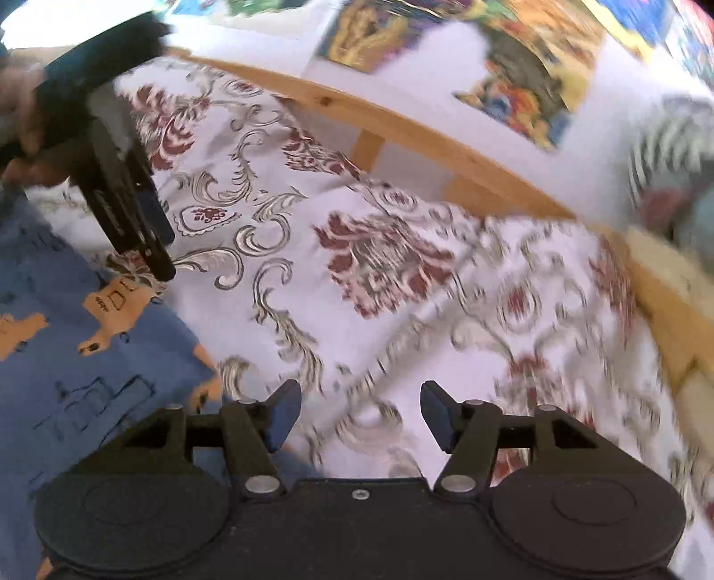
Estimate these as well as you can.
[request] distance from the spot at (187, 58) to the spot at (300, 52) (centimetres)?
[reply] 27.0 cm
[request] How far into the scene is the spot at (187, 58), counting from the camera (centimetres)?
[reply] 52.8 cm
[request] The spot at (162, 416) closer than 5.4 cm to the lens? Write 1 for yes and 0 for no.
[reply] 0
